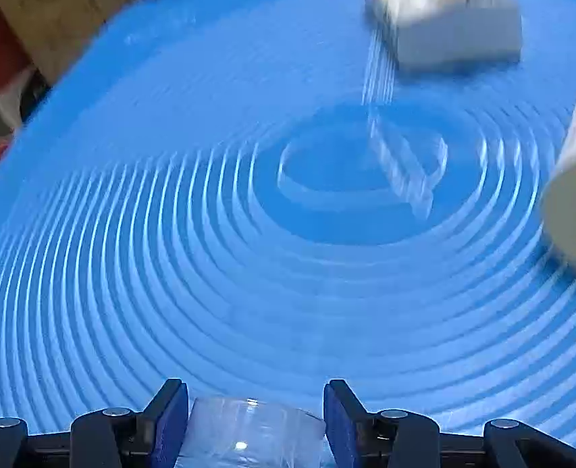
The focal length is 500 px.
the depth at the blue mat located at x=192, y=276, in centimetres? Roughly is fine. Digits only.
26

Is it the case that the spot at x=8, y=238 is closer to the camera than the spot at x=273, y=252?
no

